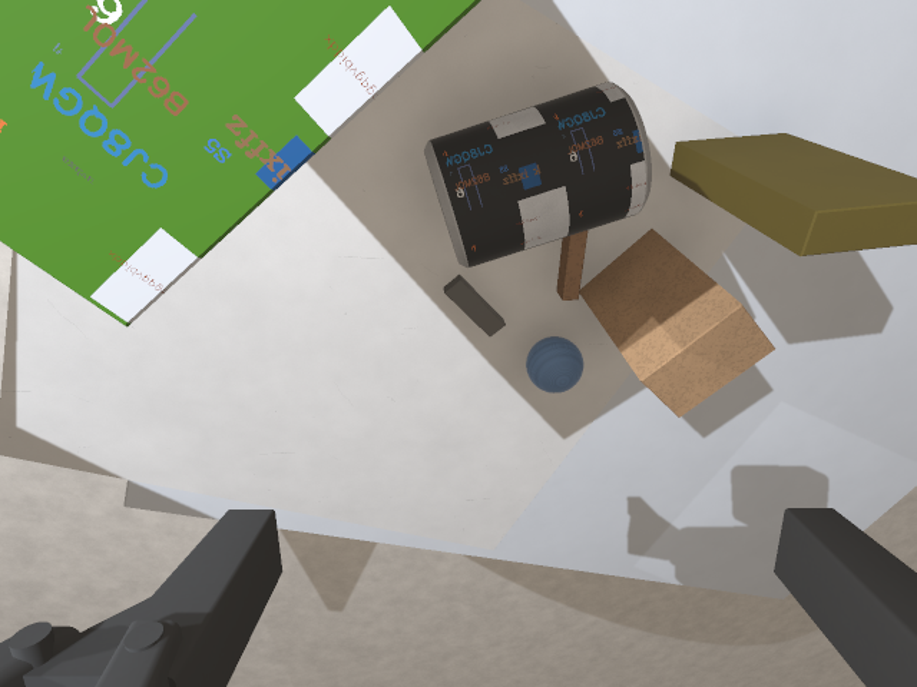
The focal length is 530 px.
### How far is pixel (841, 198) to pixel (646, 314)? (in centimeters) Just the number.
11.4

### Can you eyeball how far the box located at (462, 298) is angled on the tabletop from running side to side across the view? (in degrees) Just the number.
50

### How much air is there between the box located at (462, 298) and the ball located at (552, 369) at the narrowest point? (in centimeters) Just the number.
2.8

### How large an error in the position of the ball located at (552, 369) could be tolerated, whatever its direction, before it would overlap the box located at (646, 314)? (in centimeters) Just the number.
2.7

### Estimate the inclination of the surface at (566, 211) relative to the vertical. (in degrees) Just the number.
75

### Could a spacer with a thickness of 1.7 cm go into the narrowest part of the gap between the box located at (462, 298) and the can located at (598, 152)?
yep

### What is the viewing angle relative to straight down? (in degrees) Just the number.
34

